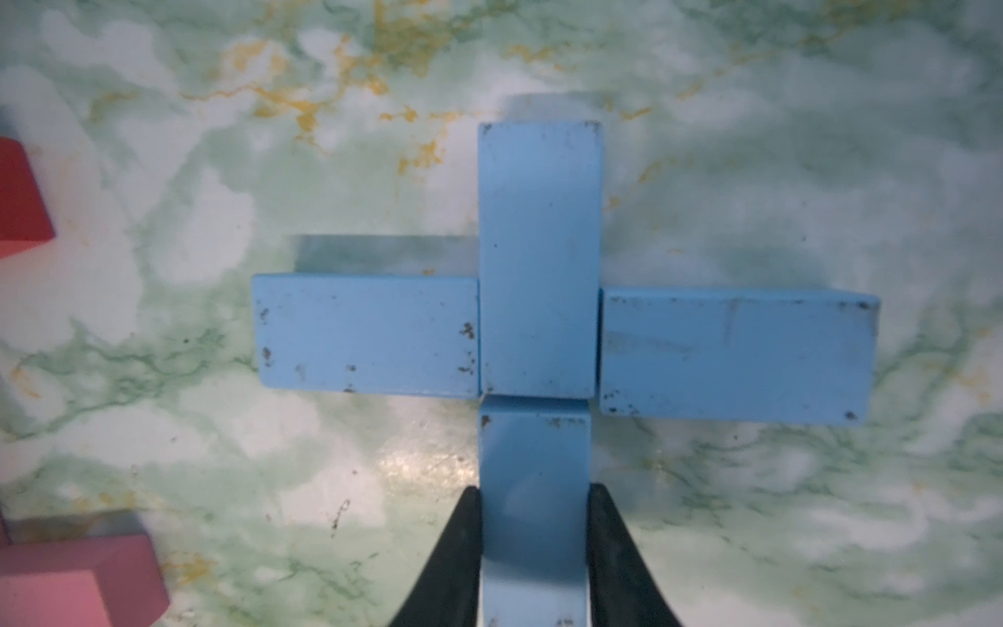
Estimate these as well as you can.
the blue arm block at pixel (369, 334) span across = 2.9 cm
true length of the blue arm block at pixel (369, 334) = 6.0 cm
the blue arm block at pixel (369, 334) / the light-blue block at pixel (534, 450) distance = 5.1 cm
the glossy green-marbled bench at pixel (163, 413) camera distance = 11.7 cm
